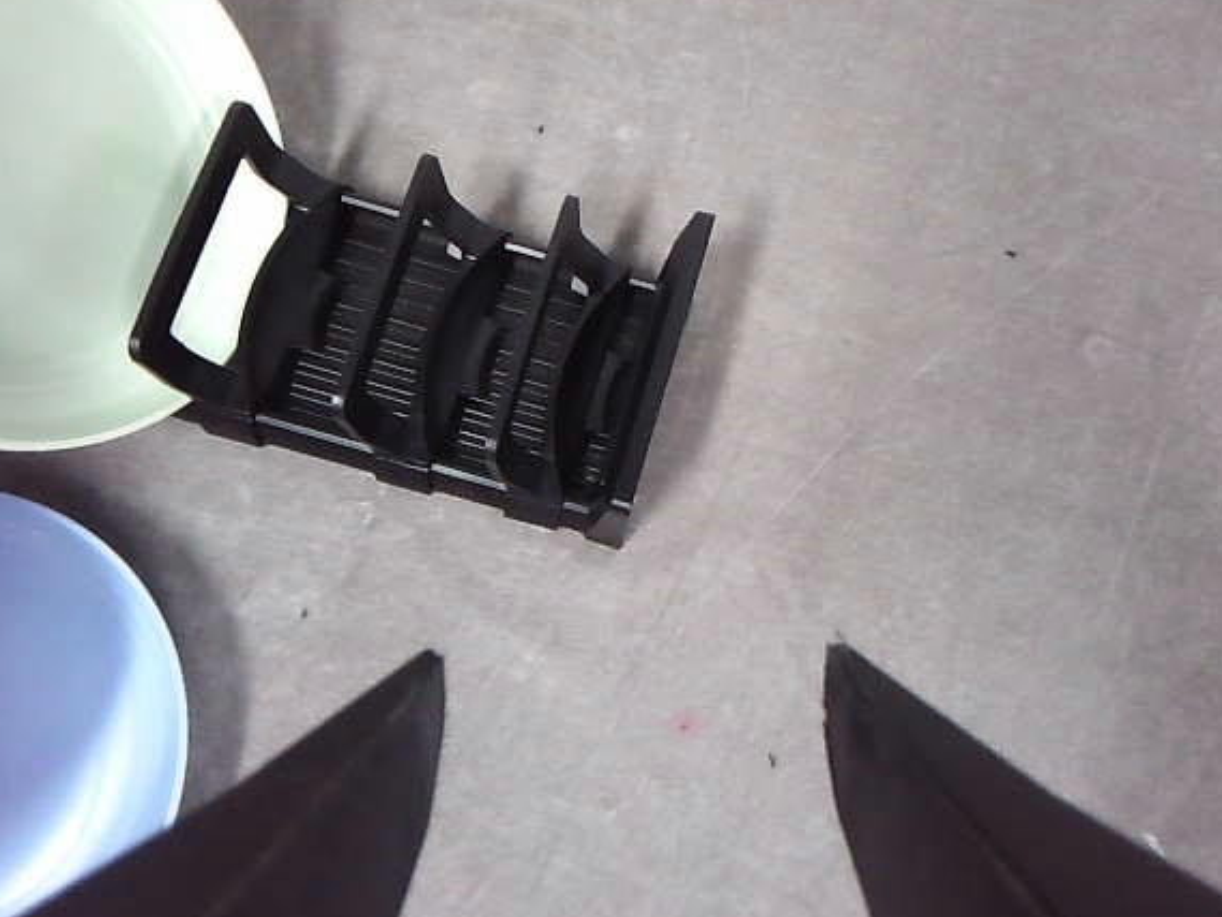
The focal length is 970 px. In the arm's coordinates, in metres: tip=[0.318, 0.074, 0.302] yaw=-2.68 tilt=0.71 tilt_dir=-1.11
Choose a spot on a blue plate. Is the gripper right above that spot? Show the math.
Blue plate: at (54, 696)
Where the gripper would land: (627, 753)
Error right in the picture ≈ -0.216 m
Error up in the picture ≈ 0.017 m
Picture right, in the arm's axes = (cos(yaw), sin(yaw)) = (cos(-2.68), sin(-2.68)) = (-0.895, -0.445)
Picture up, in the arm's axes = (-sin(yaw), cos(yaw)) = (0.445, -0.895)
Move = error right · picture right + error up · picture up = -0.216 · (-0.895, -0.445) + 0.017 · (0.445, -0.895) = (0.201, 0.081) m
Goal = tip + move = (0.318, 0.074) + (0.201, 0.081) = (0.519, 0.155) m
Distance to move = √(0.201² + 0.081²) = 0.217 m
Lined up (within 0.02 m)? 0.217 ≥ 0.02, so no
